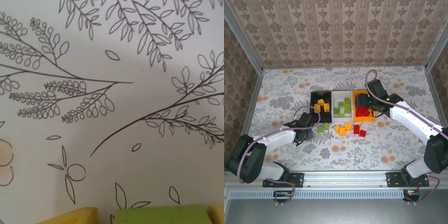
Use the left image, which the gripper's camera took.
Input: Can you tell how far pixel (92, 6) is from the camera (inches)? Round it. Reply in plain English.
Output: In camera coordinates, pixel (92, 6) has a depth of 4 inches.
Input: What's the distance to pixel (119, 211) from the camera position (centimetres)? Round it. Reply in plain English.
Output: The range from the camera to pixel (119, 211) is 9 centimetres.
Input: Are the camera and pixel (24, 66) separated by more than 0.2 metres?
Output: no
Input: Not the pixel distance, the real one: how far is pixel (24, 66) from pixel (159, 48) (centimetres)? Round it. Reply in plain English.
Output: The real-world distance between pixel (24, 66) and pixel (159, 48) is approximately 5 centimetres.
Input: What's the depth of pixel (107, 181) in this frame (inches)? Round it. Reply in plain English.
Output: Pixel (107, 181) lies at roughly 4 inches from the camera.
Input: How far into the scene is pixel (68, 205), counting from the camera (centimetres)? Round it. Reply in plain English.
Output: Pixel (68, 205) has a depth from the camera of 10 centimetres.
